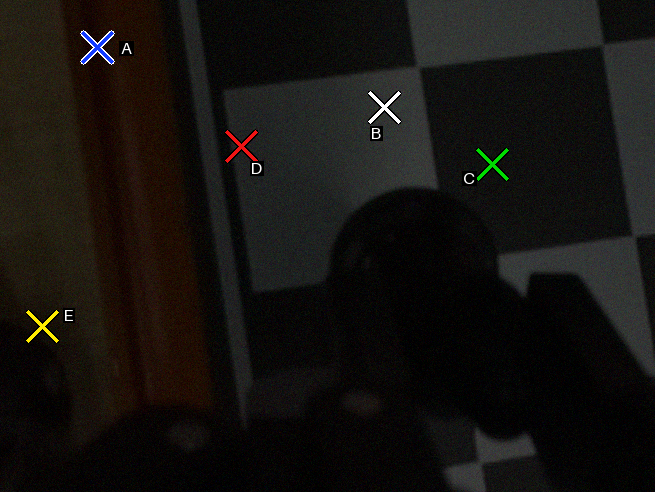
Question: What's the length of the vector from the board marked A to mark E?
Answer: 2.2 inches.

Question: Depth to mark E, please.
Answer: 9.3 inches.

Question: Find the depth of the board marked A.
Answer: 9.0 inches.

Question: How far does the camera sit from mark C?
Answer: 9.4 inches.

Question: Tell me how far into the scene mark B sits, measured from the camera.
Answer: 9.2 inches.

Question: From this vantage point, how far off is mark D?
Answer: 9.0 inches.

